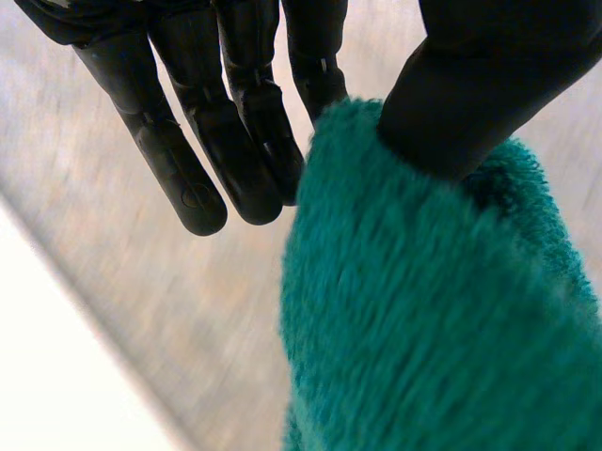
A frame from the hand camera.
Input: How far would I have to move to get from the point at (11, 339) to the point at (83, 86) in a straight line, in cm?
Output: Approximately 39.3 cm
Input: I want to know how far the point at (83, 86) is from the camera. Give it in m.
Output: Approximately 0.593 m
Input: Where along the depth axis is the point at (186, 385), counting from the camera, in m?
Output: Approximately 0.522 m
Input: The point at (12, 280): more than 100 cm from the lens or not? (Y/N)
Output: N
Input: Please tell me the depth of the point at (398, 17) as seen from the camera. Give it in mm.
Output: Approximately 584 mm
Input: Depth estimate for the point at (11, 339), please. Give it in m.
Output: Approximately 0.458 m
